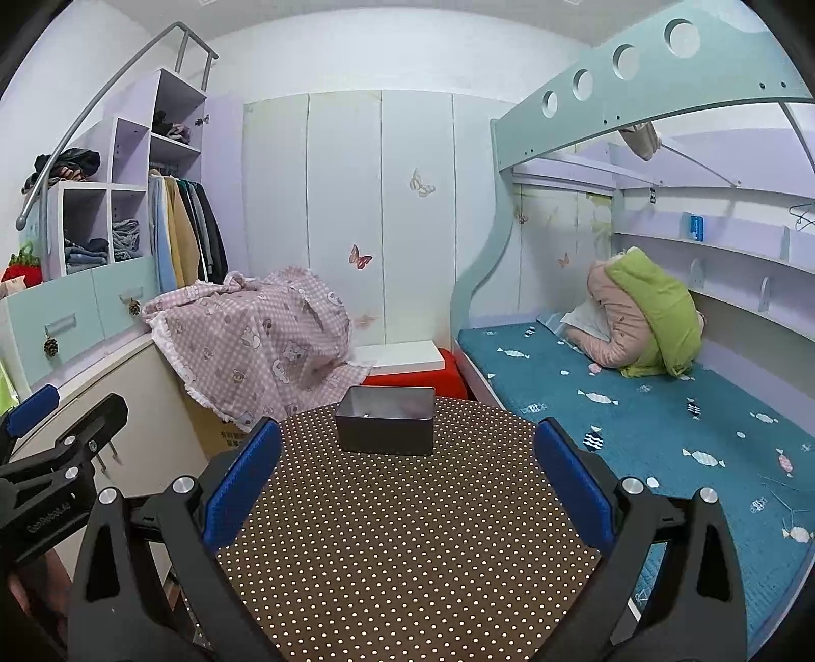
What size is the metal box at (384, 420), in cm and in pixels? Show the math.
True span ≈ 14.3 cm
Edge pixels: (334, 419), (433, 422)
Span in the image = √((433 - 334)² + (422 - 419)²) = 99 px
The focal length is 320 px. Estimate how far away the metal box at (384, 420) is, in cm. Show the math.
Depth = focal length × true span / span in the image = 320 × 14.3 / 99 = 46.2 cm
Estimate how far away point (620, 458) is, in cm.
70.3
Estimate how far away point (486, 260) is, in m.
1.698
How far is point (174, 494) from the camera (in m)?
0.058
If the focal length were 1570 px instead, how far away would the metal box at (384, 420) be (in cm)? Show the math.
Depth = focal length × true span / span in the image = 1570 × 14.3 / 99 = 226.8 cm
